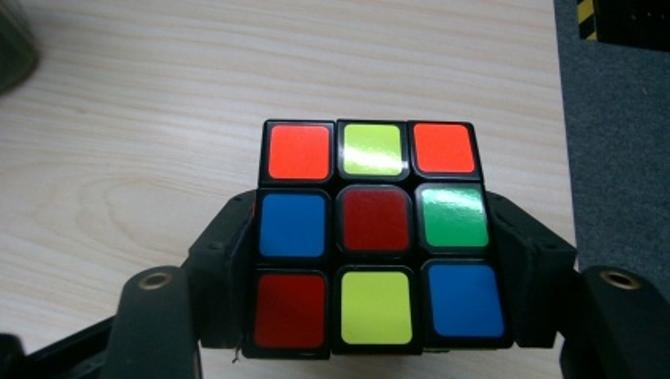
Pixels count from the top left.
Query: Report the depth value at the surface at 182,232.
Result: Approx. 15 cm.
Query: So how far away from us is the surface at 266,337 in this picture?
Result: Approx. 7 cm.
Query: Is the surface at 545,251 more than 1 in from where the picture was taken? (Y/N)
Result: Y.
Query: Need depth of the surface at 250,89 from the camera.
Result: Approx. 19 cm.
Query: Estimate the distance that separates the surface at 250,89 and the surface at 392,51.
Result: Approx. 8 cm.
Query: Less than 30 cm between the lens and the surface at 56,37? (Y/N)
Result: Y.
